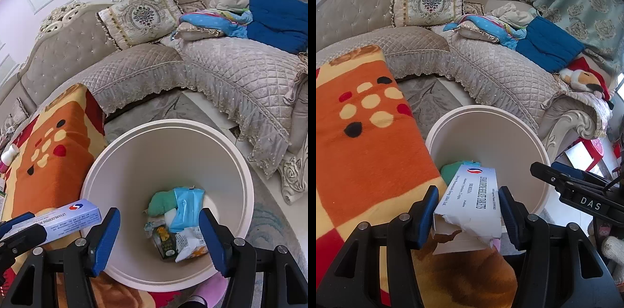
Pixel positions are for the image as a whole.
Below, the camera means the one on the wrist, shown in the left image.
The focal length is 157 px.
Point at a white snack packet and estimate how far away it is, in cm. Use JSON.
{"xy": [188, 242], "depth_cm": 28.9}
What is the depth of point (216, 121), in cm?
78.9
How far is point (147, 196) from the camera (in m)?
0.424
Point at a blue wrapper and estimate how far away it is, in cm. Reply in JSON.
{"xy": [186, 207], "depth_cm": 38.8}
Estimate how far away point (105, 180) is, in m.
0.288
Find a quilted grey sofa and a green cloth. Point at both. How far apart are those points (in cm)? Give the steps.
Quilted grey sofa: pixel (231, 58), depth ≈ 43.5 cm
Green cloth: pixel (161, 203), depth ≈ 41.7 cm
Offset in the image plane ≈ 59.7 cm
Depth offset = 43.5 − 41.7 = 1.8 cm
Distance = √(offset in the image plane² + depth offset²) = √(59.7² + 1.8²) = 59.7 cm
